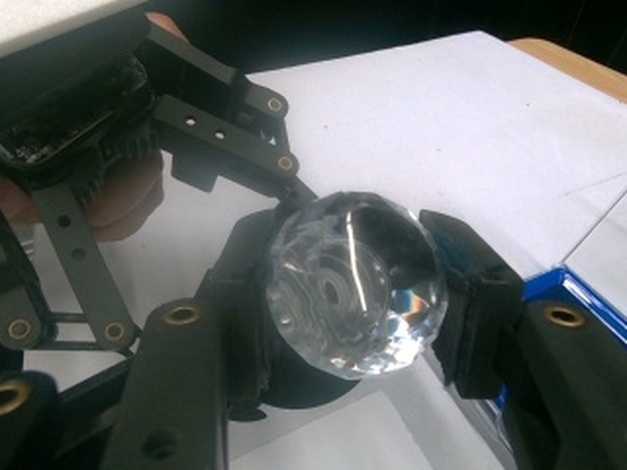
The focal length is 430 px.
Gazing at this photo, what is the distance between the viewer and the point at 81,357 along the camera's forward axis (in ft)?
0.68

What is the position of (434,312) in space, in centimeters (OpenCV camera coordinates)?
(2.3, 1.5, 8.2)

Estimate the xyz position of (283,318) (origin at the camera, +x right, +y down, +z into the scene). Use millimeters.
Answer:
(-6, 16, 81)

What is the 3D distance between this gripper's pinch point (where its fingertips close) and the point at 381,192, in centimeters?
19.2

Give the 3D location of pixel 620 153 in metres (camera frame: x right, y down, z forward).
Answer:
(0.238, -0.063, 0.329)

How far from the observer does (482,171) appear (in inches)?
12.36

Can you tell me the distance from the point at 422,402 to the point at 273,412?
0.07 meters

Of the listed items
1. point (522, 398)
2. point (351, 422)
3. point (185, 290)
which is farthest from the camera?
point (185, 290)

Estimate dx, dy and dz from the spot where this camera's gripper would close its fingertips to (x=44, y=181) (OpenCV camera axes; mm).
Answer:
(-82, -21, 3)

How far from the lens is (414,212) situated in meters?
0.28

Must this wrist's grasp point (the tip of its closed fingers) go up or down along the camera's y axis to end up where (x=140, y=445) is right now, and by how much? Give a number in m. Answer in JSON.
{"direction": "down", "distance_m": 0.017}

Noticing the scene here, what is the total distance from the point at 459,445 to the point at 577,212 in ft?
0.61

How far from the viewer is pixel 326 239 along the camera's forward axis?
0.08m

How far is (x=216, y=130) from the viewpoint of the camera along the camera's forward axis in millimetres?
137

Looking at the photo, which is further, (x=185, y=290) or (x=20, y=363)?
(x=20, y=363)

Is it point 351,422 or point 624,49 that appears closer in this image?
point 351,422

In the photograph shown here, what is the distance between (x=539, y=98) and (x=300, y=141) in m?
0.23

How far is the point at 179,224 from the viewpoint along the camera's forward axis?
27.6 cm

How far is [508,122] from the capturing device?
14.32 inches

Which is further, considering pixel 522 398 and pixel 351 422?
pixel 351 422

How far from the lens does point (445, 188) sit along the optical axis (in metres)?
0.30

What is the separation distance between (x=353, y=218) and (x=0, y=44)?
0.220ft

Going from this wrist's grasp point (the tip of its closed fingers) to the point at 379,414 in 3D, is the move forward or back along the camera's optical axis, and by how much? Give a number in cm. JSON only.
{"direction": "forward", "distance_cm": 7.4}

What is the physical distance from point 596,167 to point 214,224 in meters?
0.28

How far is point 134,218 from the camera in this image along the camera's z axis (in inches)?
6.70

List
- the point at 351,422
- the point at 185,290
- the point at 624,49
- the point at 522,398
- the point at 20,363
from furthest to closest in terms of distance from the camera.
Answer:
the point at 624,49, the point at 20,363, the point at 185,290, the point at 351,422, the point at 522,398
